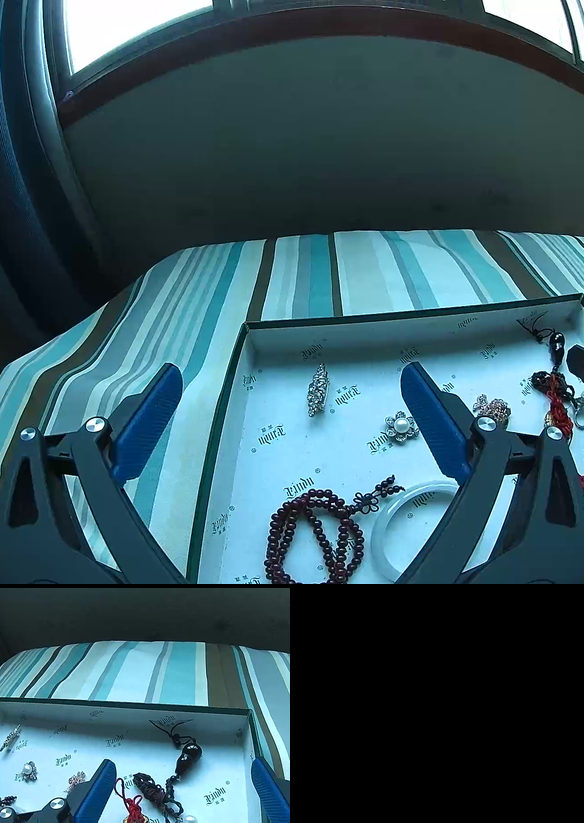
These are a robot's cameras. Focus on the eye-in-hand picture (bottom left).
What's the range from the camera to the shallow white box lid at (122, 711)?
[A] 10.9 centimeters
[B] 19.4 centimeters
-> [B] 19.4 centimeters
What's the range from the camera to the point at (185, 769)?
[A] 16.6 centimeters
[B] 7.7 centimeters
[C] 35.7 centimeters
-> [A] 16.6 centimeters
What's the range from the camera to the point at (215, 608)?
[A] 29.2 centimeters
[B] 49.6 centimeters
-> [B] 49.6 centimeters
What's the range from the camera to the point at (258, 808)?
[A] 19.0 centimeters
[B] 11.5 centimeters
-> [B] 11.5 centimeters
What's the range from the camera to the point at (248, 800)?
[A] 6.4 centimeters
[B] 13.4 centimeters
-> [B] 13.4 centimeters
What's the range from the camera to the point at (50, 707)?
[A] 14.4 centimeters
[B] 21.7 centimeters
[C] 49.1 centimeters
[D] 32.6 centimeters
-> [B] 21.7 centimeters
